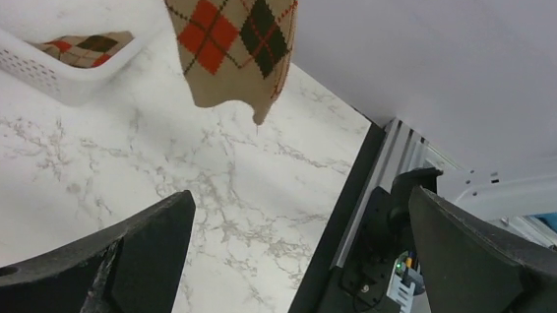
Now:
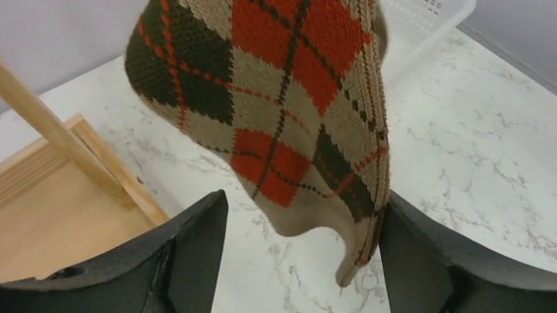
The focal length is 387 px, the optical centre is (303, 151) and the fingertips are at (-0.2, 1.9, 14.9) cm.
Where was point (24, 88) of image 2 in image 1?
out of view
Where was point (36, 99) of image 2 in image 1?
out of view
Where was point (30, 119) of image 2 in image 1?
out of view
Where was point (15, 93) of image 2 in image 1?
out of view
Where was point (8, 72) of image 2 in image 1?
out of view
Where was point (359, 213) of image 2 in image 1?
[271, 63]
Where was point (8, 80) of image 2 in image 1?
out of view
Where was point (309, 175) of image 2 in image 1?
[234, 45]
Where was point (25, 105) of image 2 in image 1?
out of view
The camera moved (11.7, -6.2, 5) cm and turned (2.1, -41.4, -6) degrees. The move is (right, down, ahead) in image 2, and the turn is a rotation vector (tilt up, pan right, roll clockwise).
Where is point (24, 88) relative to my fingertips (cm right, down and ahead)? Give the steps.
Same point in image 1: out of view, so can't triangulate
Estimated depth ~ 28.7 cm
Right of the camera ~ -21.1 cm
Down from the camera ~ -4.8 cm
Offset = (right, down, depth) - fingertips = (-21.1, -4.8, 28.7) - (-0.2, 1.9, 14.9) = (-20.9, -6.7, 13.8) cm
If I closed now, would that point be between the fingertips? no
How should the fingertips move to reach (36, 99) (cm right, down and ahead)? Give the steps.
Same point in image 1: out of view, so can't triangulate
Estimated depth ~ 30.2 cm
Right of the camera ~ -21.2 cm
Down from the camera ~ -4.1 cm
Offset = (right, down, depth) - fingertips = (-21.2, -4.1, 30.2) - (-0.2, 1.9, 14.9) = (-21.0, -6.0, 15.3) cm
If I closed now, would that point be between the fingertips? no
